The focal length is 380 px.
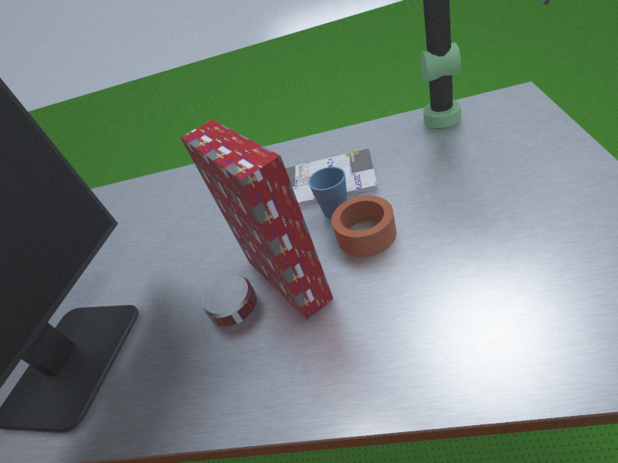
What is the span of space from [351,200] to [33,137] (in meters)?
0.533

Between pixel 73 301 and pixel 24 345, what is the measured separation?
8.23 inches

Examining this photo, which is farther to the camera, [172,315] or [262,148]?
[172,315]

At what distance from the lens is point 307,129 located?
107.87 inches

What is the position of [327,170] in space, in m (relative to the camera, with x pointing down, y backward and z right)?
(-0.116, -0.734, 0.035)

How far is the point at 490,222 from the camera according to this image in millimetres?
631

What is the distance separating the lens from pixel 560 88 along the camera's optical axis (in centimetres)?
226.2

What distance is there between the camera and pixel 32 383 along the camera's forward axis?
63.0cm

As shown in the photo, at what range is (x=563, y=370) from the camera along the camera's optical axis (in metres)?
0.441

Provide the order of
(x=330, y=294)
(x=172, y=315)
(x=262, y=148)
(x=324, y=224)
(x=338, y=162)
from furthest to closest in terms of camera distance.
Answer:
(x=338, y=162)
(x=324, y=224)
(x=172, y=315)
(x=330, y=294)
(x=262, y=148)

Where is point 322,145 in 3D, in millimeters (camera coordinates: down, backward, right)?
(-215, -957, 34)

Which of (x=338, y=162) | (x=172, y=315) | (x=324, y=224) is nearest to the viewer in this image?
(x=172, y=315)

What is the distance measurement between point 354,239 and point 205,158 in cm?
27.0

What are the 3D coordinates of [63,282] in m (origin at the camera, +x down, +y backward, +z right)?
(0.085, -0.644, -0.411)

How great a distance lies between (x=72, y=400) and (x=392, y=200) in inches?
24.74

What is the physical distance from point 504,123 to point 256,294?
0.633 metres

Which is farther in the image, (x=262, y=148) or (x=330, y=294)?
(x=330, y=294)

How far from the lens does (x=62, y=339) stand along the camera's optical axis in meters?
0.642

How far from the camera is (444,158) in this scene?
78.7 cm

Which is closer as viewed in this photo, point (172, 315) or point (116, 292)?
point (172, 315)

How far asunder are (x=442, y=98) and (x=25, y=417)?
955 mm

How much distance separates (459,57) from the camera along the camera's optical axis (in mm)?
773

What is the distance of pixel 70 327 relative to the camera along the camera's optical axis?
0.704 meters
